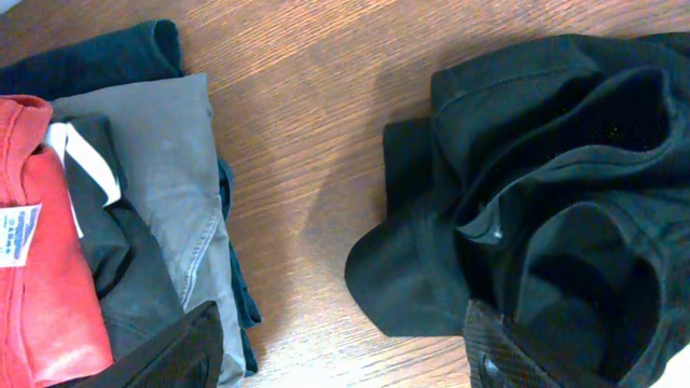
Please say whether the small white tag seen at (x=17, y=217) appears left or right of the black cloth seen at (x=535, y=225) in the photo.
left
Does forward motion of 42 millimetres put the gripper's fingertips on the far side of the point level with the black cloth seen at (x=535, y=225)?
No.
